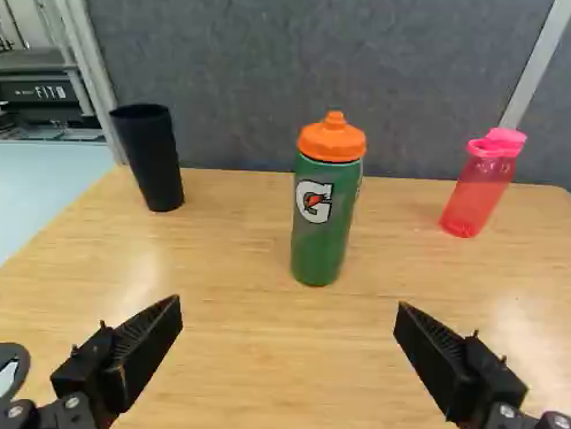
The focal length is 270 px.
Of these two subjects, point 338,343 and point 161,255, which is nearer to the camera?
point 338,343

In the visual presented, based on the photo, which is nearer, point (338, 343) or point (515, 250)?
point (338, 343)

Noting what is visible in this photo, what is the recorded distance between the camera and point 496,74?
0.544 metres

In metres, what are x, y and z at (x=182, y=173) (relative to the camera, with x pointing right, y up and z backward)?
(-0.232, 0.091, -0.631)

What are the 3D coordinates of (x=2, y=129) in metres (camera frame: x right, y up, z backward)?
(-2.646, 0.793, -2.612)

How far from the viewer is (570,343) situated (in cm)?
30.2

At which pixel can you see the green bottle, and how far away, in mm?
(324, 222), 304 mm

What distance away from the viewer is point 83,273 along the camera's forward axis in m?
0.374

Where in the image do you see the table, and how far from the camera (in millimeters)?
(264,406), 242 millimeters

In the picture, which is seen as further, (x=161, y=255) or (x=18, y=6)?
(x=18, y=6)

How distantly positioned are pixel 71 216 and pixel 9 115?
2.951 metres

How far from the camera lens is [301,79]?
0.566 metres

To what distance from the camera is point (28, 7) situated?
489.5 centimetres

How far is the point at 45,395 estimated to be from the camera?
0.796 ft

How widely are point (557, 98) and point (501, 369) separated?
71.0 cm

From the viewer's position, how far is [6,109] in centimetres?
241.0

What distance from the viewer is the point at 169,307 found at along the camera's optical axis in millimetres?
159

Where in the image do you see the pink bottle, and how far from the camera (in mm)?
[481, 184], 412 mm

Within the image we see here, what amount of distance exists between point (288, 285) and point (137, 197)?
36.3 cm

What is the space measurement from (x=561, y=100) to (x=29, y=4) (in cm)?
717.4
